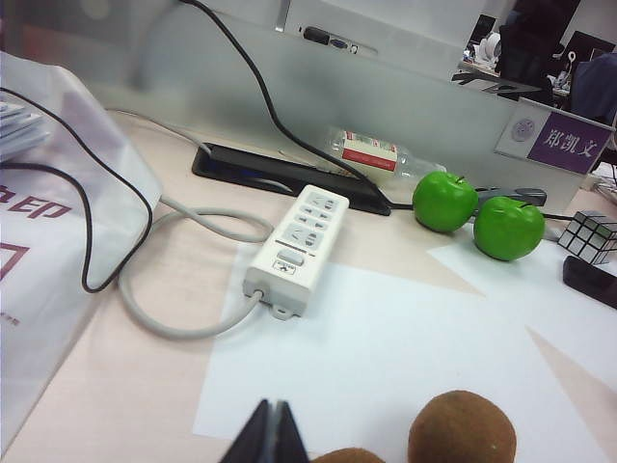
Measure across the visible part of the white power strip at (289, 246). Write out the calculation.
Physical size ~ 5.4 cm
Opposite edges: (269, 237), (324, 263)
Size in pixels = sqrt((324 - 269)**2 + (263 - 237)**2) = 61 px
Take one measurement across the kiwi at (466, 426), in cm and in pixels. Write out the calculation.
Physical size ~ 5.9 cm
Opposite edges: (412, 426), (512, 426)
Size in pixels = 512 - 412 = 100 px
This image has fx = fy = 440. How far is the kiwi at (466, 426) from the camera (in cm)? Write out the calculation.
Distance = focal length * physical size / size in pixels = 440 * 5.9 / 100 = 26.0 cm
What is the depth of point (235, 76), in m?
0.616
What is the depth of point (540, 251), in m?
0.628
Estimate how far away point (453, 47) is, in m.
0.748
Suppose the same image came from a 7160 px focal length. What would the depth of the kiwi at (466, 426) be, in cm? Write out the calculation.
Distance = focal length * physical size / size in pixels = 7160 * 5.9 / 100 = 422.4 cm
